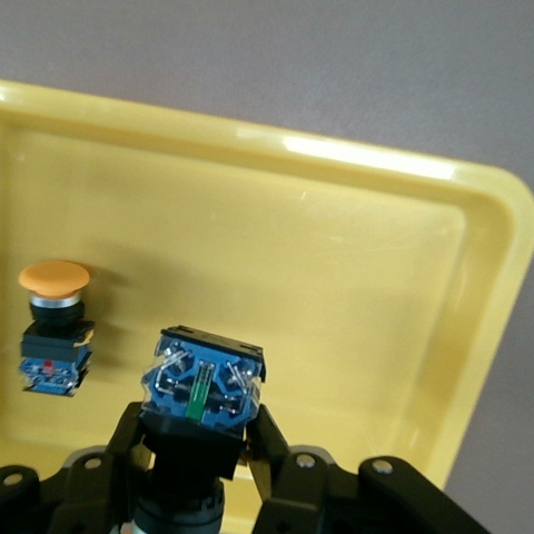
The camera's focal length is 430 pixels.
If you were aiming the camera, would you swing it right or left to put the yellow-orange cap near (56, 278) dead centre?
left
To centre the yellow-orange cap near (56, 278) in the frame, would a right or left pan of the camera help?
left
